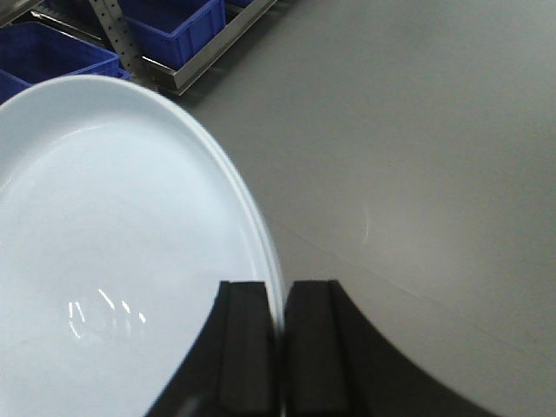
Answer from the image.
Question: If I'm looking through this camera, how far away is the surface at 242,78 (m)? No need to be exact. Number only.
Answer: 2.0

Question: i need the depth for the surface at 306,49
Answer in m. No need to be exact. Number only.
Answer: 2.1

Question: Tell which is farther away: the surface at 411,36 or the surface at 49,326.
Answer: surface at 411,36

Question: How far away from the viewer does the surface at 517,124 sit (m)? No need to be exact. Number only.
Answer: 1.6

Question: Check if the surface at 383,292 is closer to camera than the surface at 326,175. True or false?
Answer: True

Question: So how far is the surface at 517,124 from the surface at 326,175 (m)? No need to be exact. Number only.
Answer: 0.7

